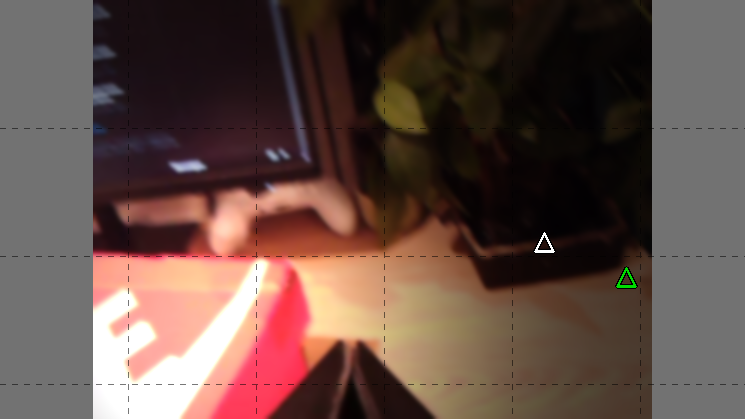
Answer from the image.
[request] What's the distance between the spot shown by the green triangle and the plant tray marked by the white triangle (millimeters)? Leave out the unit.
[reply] 78
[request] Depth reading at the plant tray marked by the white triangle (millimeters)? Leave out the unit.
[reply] 494
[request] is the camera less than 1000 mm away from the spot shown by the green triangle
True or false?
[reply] true
